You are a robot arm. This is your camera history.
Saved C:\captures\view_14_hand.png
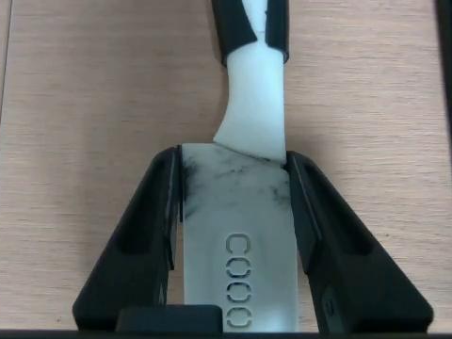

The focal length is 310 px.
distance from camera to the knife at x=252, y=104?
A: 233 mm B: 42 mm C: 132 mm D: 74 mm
C
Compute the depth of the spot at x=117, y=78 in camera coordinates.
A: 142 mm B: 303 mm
A
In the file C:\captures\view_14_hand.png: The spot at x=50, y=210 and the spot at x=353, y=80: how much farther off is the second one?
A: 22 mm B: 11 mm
A
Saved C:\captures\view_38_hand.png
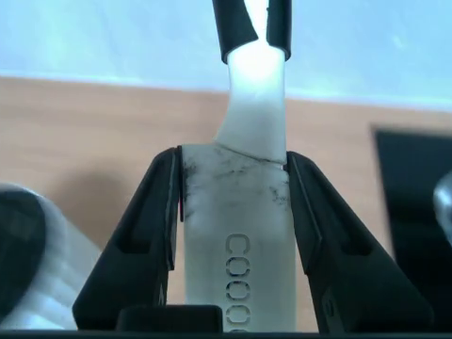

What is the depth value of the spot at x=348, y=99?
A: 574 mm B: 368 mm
A
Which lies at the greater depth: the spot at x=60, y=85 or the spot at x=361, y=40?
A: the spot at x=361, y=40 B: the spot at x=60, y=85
B
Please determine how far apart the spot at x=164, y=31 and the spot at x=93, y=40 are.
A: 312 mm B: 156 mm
B
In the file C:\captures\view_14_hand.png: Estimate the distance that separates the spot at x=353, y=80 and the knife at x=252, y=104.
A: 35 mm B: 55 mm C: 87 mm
B
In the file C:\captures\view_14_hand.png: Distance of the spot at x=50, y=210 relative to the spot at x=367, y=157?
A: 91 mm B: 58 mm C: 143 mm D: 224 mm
C
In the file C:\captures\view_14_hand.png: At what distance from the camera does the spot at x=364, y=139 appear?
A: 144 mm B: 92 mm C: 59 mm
A
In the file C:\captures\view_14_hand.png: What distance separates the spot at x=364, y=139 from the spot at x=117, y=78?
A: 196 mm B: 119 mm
B
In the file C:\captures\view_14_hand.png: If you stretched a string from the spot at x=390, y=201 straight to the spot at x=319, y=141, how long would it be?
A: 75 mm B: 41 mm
B
